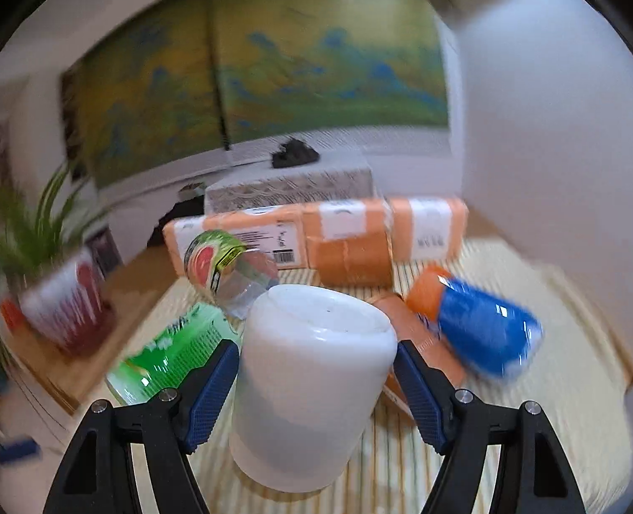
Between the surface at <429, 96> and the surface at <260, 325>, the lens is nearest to the surface at <260, 325>.
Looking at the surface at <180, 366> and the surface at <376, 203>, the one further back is the surface at <376, 203>.
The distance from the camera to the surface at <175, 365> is 161 millimeters.
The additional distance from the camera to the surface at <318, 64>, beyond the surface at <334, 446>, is 1200 millimeters.
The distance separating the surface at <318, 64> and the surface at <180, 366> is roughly 1727 millimeters.
